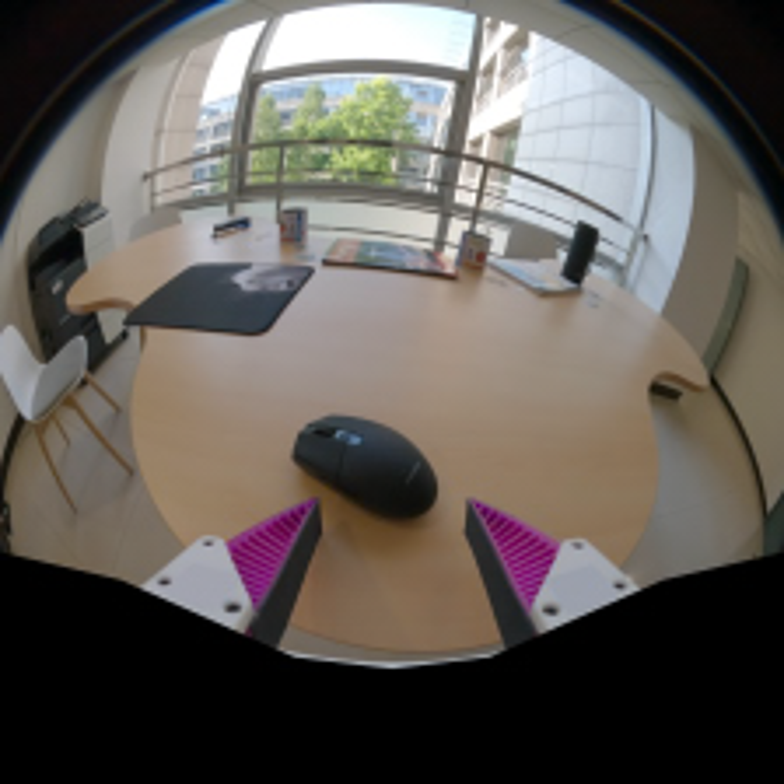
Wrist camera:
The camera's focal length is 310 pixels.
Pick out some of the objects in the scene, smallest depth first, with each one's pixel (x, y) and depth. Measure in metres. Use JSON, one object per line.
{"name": "black computer mouse", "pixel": [376, 467], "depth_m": 0.199}
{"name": "black mouse pad", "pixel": [246, 299], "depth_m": 0.412}
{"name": "mug", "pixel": [474, 246], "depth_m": 0.614}
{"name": "mug", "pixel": [292, 222], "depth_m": 0.616}
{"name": "open notebook", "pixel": [537, 278], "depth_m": 0.694}
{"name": "black speaker", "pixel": [586, 239], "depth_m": 0.707}
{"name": "white chair", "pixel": [526, 239], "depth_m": 1.389}

